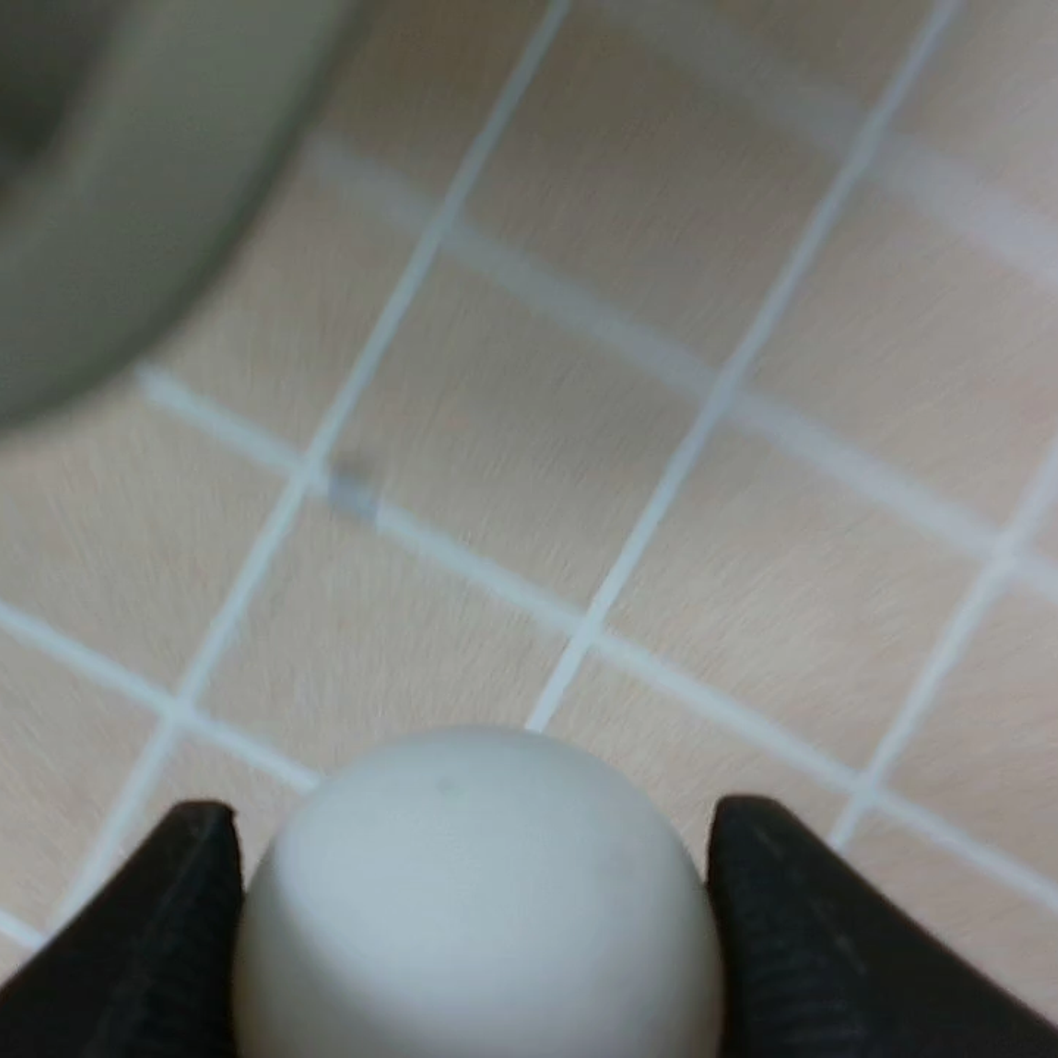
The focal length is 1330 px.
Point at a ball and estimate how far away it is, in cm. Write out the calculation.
Location: (479, 908)
Edge pixels: (247, 893), (704, 893)
Size in the image = 704 - 247 = 457 px
Physical size ≈ 3.7 cm
Depth = focal length * physical size / size in the image = 1330 * 3.7 / 457 = 10.8 cm
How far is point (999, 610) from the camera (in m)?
0.189
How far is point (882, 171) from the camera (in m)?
0.184
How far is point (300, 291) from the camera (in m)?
0.183
